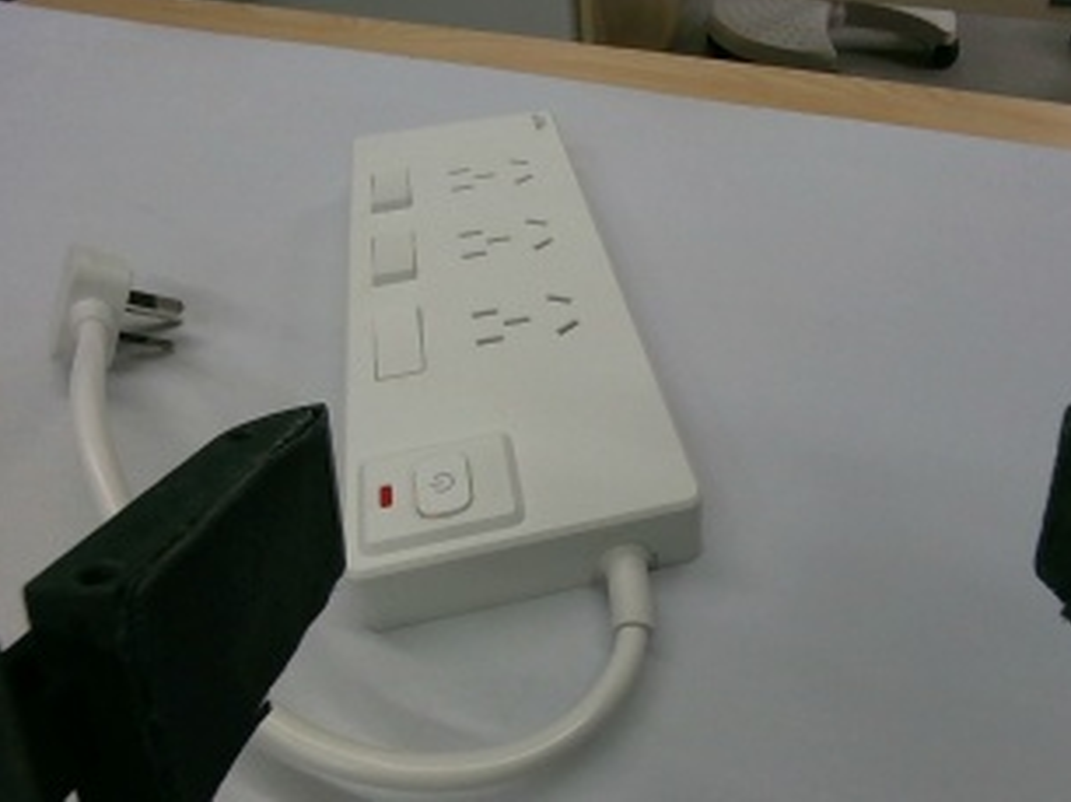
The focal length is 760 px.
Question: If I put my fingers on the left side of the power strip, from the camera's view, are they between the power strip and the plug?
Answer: yes

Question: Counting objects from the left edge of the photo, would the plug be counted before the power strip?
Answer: yes

